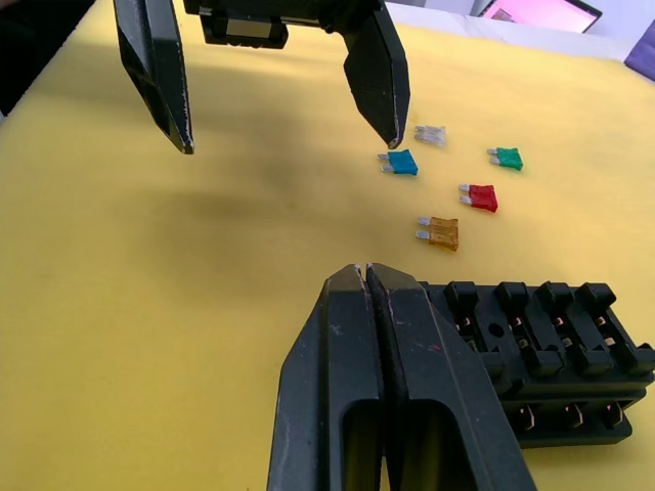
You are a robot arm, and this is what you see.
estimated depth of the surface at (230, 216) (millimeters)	158
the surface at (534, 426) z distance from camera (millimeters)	114
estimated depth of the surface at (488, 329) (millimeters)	116
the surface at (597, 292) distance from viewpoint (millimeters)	124
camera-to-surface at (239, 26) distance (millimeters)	168
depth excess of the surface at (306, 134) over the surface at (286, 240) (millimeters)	46
